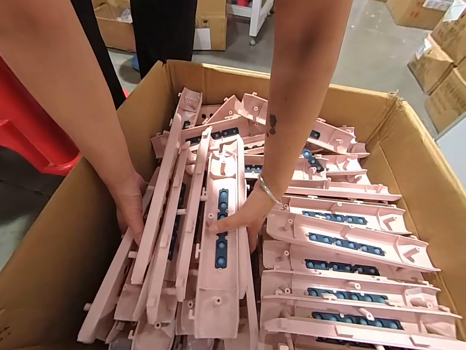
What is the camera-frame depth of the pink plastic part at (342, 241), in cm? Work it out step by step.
Edge pixels: (266, 223), (429, 257)
Real size parallel to the image plane ≈ 29.2 cm
Size in the image = sqrt((429 - 266)^2 + (257 - 223)^2) = 167 px
Focal length ≈ 200 px
Depth = focal length * real size / size in the image = 200 * 29.2 / 167 = 35.0 cm
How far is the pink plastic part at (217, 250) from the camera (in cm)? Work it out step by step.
Edge pixels: (237, 136), (219, 339)
Real size parallel to the image plane ≈ 32.7 cm
Size in the image = sqrt((237 - 219)^2 + (339 - 136)^2) = 204 px
Depth = focal length * real size / size in the image = 200 * 32.7 / 204 = 32.1 cm
